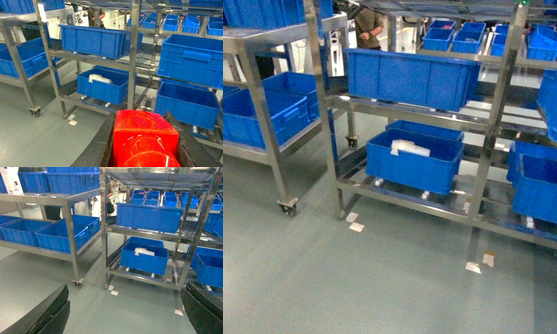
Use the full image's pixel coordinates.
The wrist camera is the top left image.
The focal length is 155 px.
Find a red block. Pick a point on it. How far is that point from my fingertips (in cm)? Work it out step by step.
Where the fingertips would meet: at (138, 117), depth ≈ 10.1 cm
Red block: at (144, 139), depth ≈ 7.1 cm
Forward = object depth − fingertip depth = 7.1 − 10.1 = -3.0 cm
Right of the fingertips ≈ 0.0 cm
Down from the fingertips ≈ 0.3 cm
Total distance = √(forward² + right² + down²) = √((-3.0)² + 0.0² + 0.3²) = 3.0 cm
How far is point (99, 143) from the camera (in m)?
0.070
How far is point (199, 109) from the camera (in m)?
1.023
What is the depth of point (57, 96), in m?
1.318
